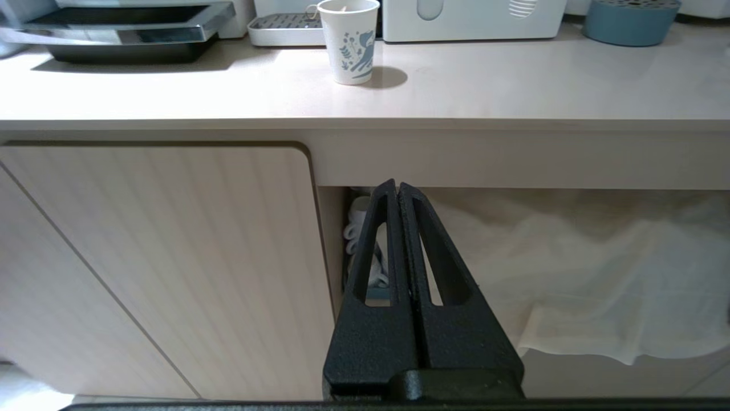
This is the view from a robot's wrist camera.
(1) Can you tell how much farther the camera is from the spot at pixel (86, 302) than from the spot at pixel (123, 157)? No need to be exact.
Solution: 24 cm.
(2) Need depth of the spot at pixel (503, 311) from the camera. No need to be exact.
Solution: 76 cm.
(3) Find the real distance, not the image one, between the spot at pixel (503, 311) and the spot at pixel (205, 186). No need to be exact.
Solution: 61 cm.
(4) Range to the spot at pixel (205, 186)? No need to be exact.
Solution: 49 cm.
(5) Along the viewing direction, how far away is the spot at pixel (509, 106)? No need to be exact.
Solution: 43 cm.
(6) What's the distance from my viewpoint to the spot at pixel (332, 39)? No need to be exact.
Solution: 44 cm.
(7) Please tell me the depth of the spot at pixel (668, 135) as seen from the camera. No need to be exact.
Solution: 42 cm.
